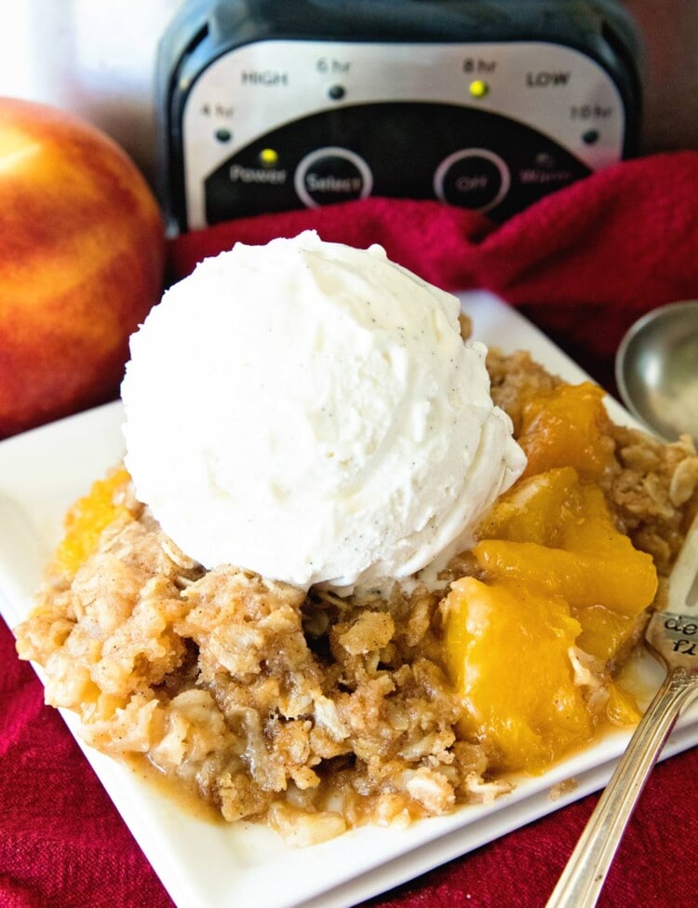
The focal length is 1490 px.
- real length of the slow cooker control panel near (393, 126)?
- 0.097 metres.
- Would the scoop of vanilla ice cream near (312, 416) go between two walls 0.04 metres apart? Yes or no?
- No.
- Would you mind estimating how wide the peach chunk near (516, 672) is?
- 0.020 metres.
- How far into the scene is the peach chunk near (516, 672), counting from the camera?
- 0.240 metres.
